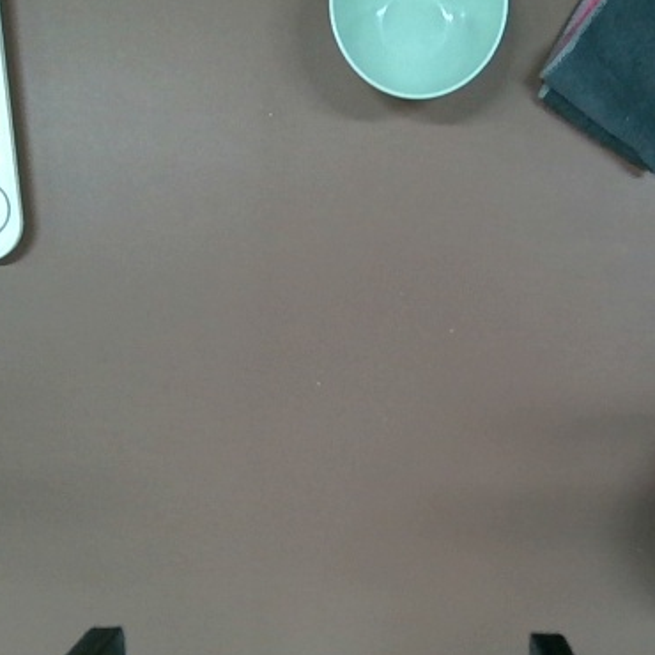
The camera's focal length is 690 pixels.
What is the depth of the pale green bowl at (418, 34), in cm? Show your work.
True size: about 11.5 cm
Opposite edges: (335, 35), (501, 35)
Size in the image = 501 - 335 = 166 px
Depth = focal length * true size / size in the image = 690 * 11.5 / 166 = 47.8 cm
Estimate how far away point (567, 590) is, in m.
0.614
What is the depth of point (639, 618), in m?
0.620
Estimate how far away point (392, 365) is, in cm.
56.6
